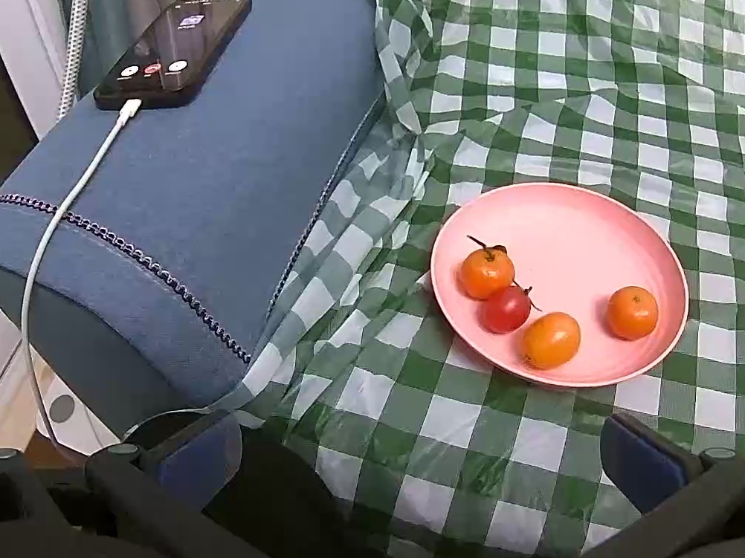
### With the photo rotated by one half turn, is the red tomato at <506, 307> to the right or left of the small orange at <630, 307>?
right

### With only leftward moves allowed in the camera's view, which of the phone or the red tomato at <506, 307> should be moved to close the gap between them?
the red tomato

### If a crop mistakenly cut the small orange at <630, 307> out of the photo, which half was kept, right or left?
left

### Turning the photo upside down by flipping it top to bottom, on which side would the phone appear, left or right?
left

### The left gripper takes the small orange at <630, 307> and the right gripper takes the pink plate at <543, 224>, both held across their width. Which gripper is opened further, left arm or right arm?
right arm

